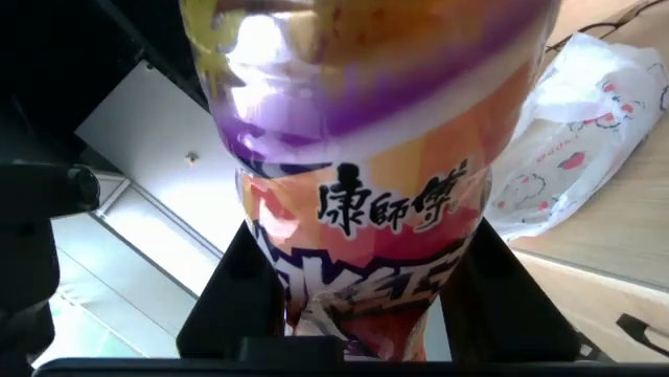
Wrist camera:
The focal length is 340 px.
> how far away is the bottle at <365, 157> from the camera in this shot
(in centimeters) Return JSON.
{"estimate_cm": 5.6}
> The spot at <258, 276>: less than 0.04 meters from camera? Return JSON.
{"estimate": false}
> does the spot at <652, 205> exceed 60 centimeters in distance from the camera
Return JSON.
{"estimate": false}
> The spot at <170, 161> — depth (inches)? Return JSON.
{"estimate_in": 118.0}
